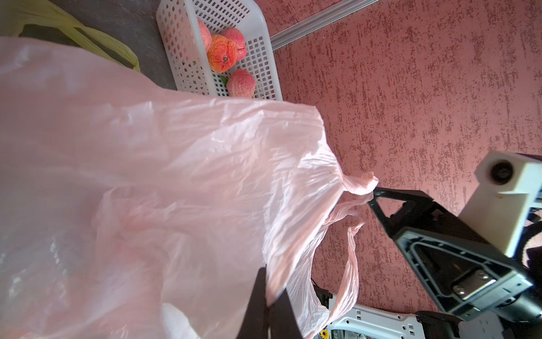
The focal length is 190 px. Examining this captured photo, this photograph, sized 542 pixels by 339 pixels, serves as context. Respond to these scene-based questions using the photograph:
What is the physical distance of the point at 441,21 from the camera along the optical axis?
541 millimetres

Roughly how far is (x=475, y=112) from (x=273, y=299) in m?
0.77

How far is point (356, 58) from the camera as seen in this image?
0.64 m

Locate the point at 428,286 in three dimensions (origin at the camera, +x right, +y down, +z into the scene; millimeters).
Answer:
(141, 98, 167)

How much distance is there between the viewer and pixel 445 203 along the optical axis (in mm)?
590

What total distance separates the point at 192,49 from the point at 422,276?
0.35 metres

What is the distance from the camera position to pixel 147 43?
29.2cm

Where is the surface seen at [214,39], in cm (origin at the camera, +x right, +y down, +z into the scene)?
(-10.2, -22.5, 35.5)

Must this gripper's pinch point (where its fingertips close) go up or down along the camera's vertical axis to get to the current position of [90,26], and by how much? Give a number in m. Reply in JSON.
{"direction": "up", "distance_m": 0.211}

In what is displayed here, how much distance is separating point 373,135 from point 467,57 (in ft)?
0.97

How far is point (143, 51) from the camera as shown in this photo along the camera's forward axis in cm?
28.4

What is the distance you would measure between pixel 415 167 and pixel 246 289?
26.84 inches

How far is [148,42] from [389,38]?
0.67 m

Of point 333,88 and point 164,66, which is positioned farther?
point 333,88

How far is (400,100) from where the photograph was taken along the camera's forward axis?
0.60m

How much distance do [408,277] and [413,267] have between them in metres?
0.66

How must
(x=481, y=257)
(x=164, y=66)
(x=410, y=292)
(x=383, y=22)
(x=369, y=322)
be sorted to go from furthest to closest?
(x=410, y=292), (x=383, y=22), (x=369, y=322), (x=164, y=66), (x=481, y=257)

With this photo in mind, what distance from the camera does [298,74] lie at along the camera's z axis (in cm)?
73.2

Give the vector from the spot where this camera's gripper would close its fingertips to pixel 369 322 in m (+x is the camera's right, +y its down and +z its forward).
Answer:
(0.216, 0.261, 0.314)

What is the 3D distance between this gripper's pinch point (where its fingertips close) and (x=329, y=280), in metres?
0.82

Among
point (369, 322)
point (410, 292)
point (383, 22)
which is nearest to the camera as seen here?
point (369, 322)

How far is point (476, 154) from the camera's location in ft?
1.79

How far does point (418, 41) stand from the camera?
0.57 metres

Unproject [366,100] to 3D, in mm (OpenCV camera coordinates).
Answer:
(331, -215, 646)

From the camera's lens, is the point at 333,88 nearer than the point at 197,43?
No

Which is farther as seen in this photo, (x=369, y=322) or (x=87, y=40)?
(x=369, y=322)

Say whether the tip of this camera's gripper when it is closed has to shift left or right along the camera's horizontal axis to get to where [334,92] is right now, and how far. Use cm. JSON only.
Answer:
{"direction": "right", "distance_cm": 23.6}
